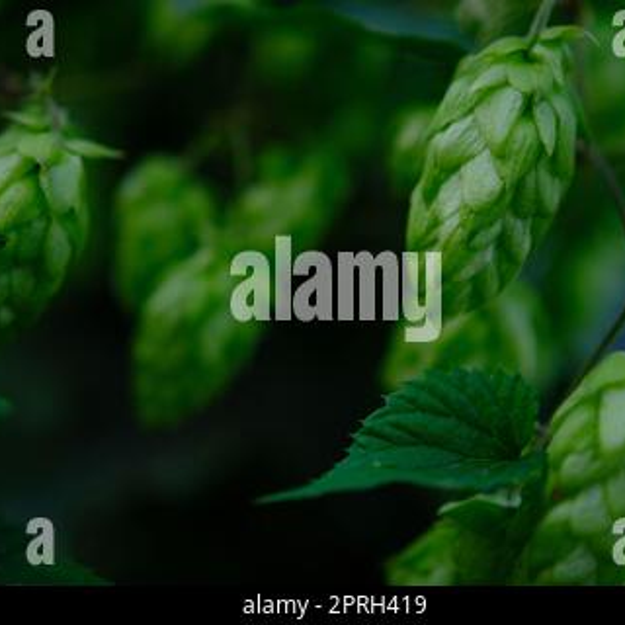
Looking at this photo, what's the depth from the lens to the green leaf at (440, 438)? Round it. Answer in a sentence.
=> The camera sees the green leaf at (440, 438) at a depth of 0.26 m.
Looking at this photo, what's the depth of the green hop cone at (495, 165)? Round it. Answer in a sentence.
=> The camera sees the green hop cone at (495, 165) at a depth of 0.26 m.
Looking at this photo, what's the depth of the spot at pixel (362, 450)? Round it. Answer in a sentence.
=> The camera sees the spot at pixel (362, 450) at a depth of 0.26 m.
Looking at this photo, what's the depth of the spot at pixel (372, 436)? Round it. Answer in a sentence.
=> The camera sees the spot at pixel (372, 436) at a depth of 0.26 m.
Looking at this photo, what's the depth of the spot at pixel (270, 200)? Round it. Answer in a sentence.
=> The camera sees the spot at pixel (270, 200) at a depth of 0.37 m.
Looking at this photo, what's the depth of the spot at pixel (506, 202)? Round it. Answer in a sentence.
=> The camera sees the spot at pixel (506, 202) at a depth of 0.26 m.
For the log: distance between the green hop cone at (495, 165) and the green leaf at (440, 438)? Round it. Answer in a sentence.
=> Between the green hop cone at (495, 165) and the green leaf at (440, 438), the distance is 0.04 m.
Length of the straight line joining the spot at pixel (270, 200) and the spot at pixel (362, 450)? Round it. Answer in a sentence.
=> The 3D distance between the spot at pixel (270, 200) and the spot at pixel (362, 450) comes to 0.12 m.
